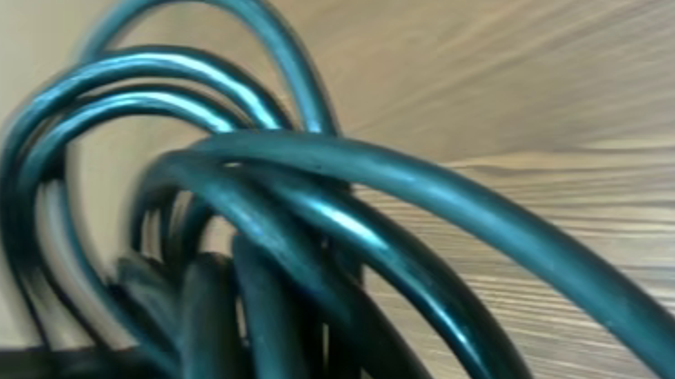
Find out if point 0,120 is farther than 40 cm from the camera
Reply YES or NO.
YES
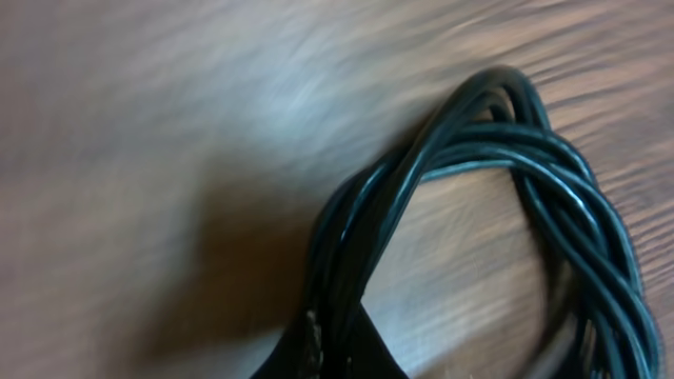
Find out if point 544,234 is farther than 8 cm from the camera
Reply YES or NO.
YES
